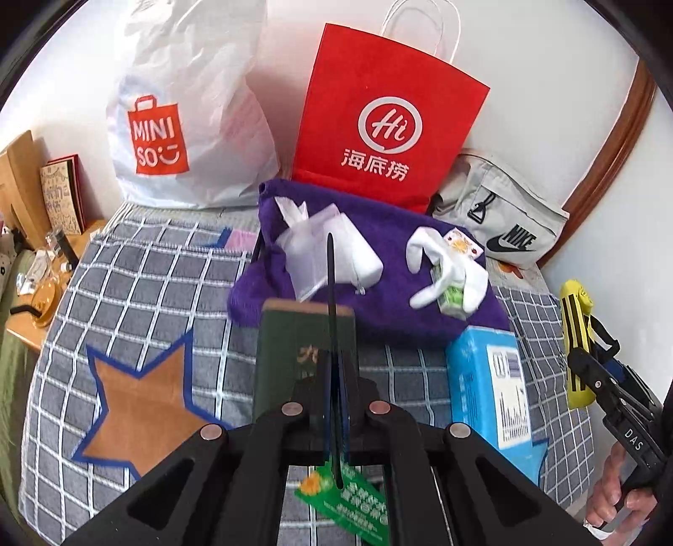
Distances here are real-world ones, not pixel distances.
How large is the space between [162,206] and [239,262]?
16.2 centimetres

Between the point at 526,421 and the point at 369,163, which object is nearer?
the point at 526,421

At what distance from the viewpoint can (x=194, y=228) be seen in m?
0.296

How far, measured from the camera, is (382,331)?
0.254 m

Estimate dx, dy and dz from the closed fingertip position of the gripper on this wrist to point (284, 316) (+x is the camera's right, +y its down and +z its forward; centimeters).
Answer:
(-3.7, -1.5, 7.1)

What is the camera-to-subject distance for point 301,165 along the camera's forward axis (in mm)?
343

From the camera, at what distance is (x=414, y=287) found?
0.335 m

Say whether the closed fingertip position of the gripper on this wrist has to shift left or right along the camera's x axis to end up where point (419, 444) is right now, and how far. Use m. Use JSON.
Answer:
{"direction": "right", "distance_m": 0.025}

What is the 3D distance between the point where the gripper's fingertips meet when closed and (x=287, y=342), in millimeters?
67

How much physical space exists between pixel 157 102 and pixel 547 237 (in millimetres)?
686

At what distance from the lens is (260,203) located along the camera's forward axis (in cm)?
31.0

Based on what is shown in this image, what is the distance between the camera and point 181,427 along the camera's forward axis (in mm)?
175

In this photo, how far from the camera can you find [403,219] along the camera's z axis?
1.265 ft

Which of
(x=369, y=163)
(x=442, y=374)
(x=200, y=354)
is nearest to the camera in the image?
(x=200, y=354)

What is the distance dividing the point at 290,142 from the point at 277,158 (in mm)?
48

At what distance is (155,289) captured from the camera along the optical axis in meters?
0.240

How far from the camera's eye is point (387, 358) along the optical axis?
27.0cm

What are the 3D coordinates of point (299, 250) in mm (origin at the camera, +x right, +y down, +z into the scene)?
(-38, -48, 294)

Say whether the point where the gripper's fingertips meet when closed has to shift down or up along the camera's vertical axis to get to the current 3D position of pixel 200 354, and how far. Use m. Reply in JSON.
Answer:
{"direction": "down", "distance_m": 0.025}

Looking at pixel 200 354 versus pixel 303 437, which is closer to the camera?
pixel 303 437

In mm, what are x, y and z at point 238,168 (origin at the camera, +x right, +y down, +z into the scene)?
(-116, -152, 278)

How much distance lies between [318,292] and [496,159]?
0.370 m

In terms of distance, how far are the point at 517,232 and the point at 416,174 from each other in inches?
9.30

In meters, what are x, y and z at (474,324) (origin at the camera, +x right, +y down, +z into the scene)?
(0.195, 0.044, 0.317)

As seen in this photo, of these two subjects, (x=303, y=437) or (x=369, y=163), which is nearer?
(x=303, y=437)

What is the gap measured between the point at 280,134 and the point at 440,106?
0.248m

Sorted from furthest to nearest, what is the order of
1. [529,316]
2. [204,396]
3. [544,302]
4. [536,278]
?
[536,278]
[544,302]
[529,316]
[204,396]
